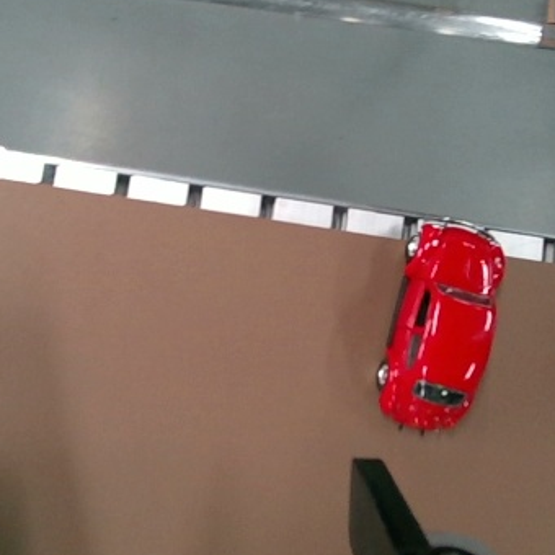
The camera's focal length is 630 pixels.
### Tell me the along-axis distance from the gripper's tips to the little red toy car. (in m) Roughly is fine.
0.14 meters

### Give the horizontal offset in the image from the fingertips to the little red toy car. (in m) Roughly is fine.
0.12 meters right

